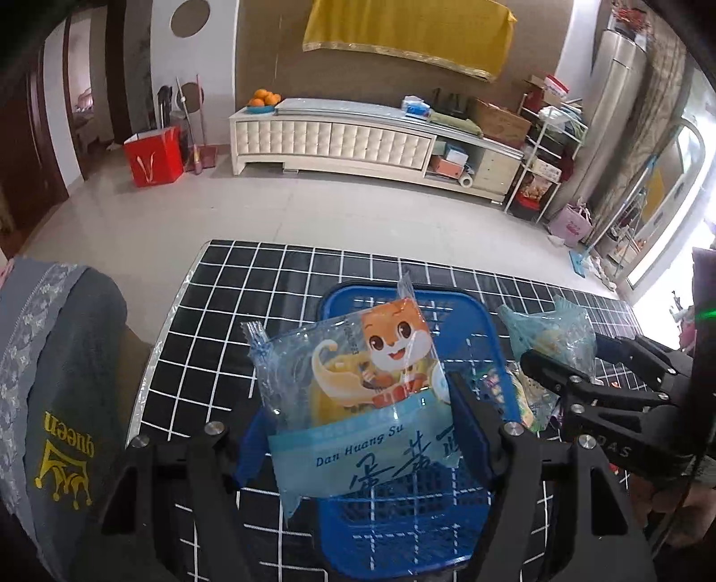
(1) Estimate the real-world distance between the long white cabinet @ x=349, y=139 and the blue plastic basket @ x=402, y=528.
Solution: ~1547 millimetres
(2) The long white cabinet @ x=349, y=139 and the blue plastic basket @ x=402, y=528: which of them is farther from the lens?
Solution: My answer is the long white cabinet.
(3) Tell me the distance from the viewpoint to the cartoon squirrel @ x=353, y=394.
Solution: Depth: 94 millimetres.
(4) The spot at x=403, y=437 is how far from the camera?
Solution: The camera is 89 millimetres from the spot at x=403, y=437.
(5) What's the camera's distance to the spot at x=405, y=366?
Solution: 98 millimetres, roughly.
(6) Let me know the depth of the spot at x=307, y=212.
Solution: Somewhere near 1243 millimetres.
